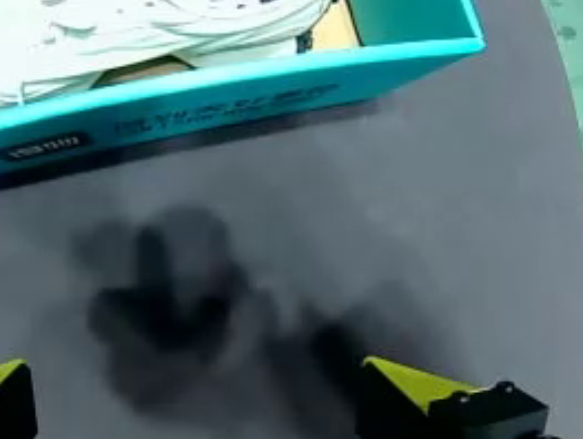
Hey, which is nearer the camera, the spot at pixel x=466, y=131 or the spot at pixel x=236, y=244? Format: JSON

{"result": "spot at pixel x=236, y=244"}

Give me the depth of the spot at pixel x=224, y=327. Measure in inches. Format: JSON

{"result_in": 13.5}

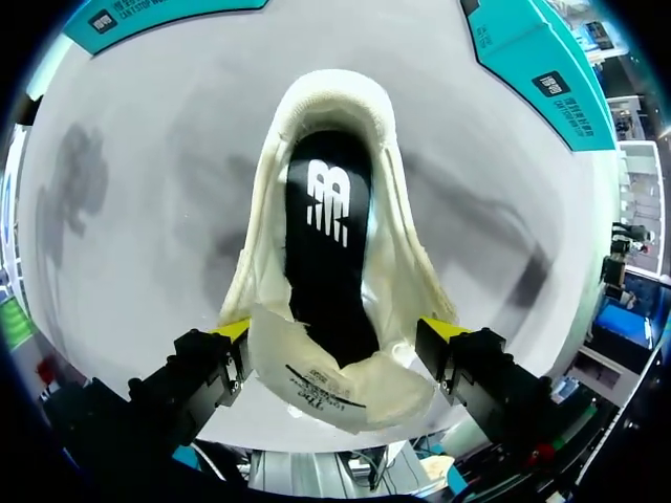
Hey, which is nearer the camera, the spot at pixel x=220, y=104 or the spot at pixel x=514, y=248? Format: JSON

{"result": "spot at pixel x=220, y=104"}

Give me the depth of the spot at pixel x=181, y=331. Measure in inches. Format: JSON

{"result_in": 7.0}

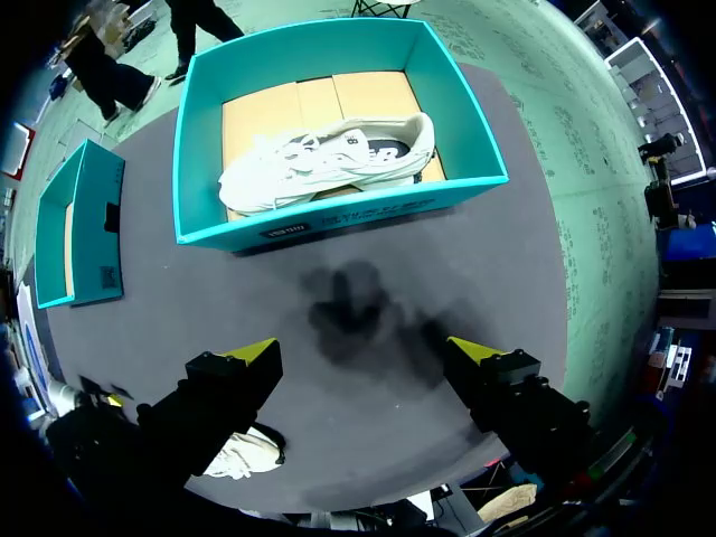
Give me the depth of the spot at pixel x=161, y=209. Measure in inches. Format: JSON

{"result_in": 12.0}

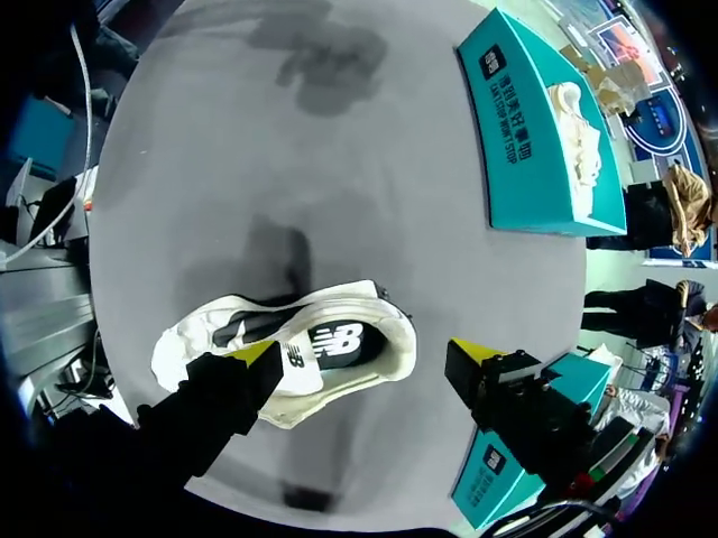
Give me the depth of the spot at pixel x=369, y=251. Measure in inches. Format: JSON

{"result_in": 10.6}

